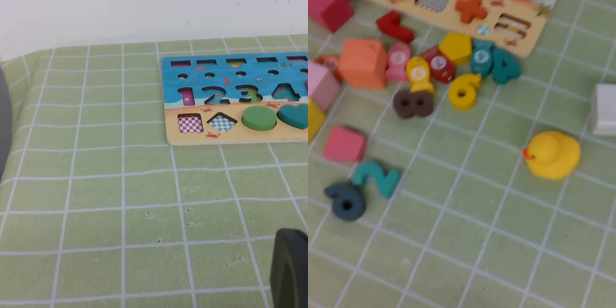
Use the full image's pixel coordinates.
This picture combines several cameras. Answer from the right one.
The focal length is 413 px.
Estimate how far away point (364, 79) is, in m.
0.42
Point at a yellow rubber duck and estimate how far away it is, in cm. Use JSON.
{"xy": [553, 154], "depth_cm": 38.4}
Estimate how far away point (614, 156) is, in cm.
42.4
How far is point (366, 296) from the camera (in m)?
0.37
